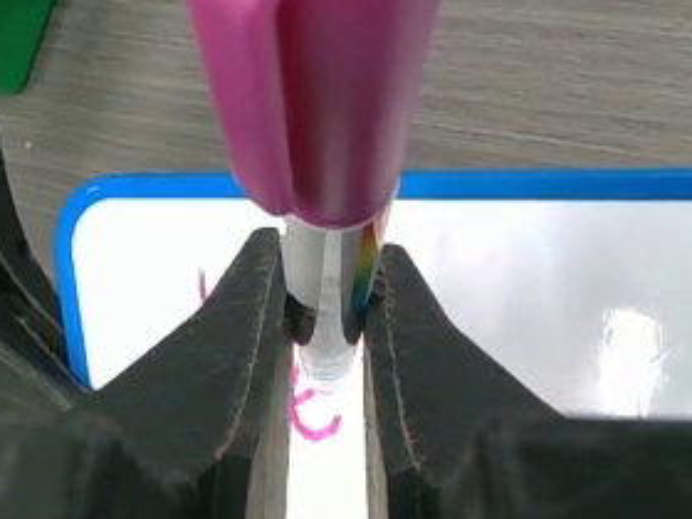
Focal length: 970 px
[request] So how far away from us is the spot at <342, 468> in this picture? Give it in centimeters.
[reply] 22.9
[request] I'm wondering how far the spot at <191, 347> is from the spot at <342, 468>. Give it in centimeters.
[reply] 13.5
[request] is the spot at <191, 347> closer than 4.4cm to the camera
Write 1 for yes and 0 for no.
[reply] 0
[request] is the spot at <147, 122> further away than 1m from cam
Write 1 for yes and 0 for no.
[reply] 0
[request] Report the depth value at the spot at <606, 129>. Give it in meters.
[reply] 0.332
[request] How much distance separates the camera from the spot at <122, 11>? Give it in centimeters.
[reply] 45.0
